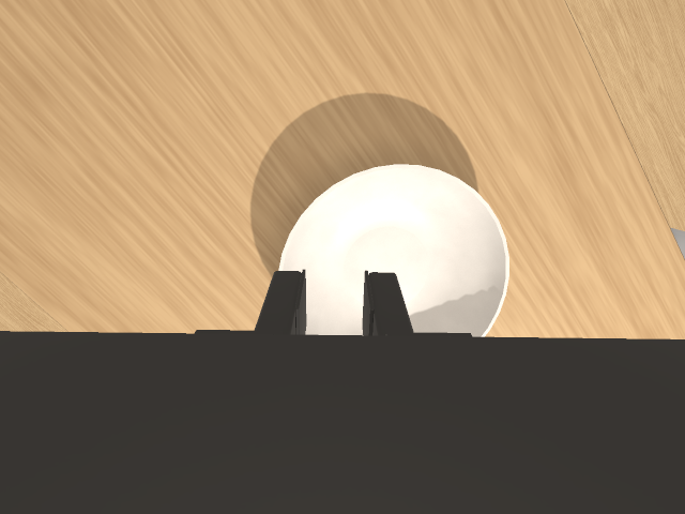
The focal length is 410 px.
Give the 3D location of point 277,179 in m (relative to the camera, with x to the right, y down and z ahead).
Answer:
(-0.055, -0.066, 0.348)

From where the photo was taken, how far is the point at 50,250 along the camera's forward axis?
1.129ft

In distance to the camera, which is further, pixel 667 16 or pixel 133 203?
pixel 667 16

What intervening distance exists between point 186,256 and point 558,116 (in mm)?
345

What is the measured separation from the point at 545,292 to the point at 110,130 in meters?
0.415

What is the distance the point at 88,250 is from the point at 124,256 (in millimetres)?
29

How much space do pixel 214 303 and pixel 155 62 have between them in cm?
20.1

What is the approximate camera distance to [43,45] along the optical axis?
0.989ft

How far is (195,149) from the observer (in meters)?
0.333

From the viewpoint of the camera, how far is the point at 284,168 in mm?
346

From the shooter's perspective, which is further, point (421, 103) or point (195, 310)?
point (195, 310)

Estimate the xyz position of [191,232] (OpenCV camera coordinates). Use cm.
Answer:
(-13.0, -2.1, 35.3)

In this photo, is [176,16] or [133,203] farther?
[133,203]

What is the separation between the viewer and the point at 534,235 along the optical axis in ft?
1.274

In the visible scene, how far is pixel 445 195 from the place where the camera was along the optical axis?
1.122 ft

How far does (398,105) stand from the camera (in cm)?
34.1

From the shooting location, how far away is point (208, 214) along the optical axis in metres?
0.350
